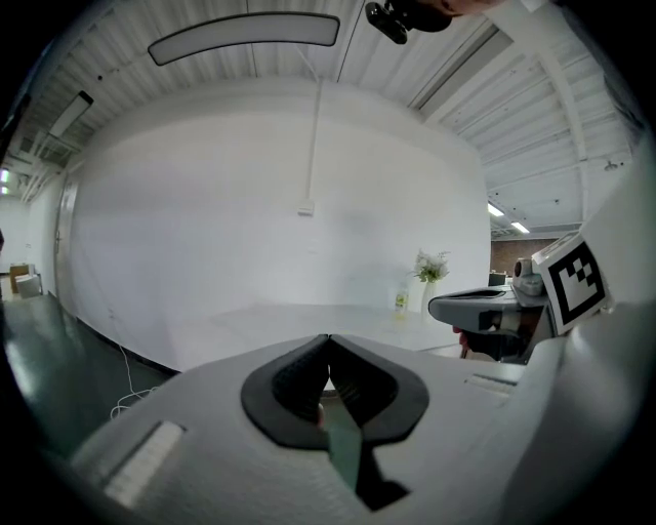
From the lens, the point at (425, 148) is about 102.9 centimeters away.
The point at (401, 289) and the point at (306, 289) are 53.1 centimeters apart.
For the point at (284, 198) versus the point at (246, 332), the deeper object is the point at (284, 198).
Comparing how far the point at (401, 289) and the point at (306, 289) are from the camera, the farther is the point at (306, 289).
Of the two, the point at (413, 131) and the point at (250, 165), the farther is the point at (413, 131).
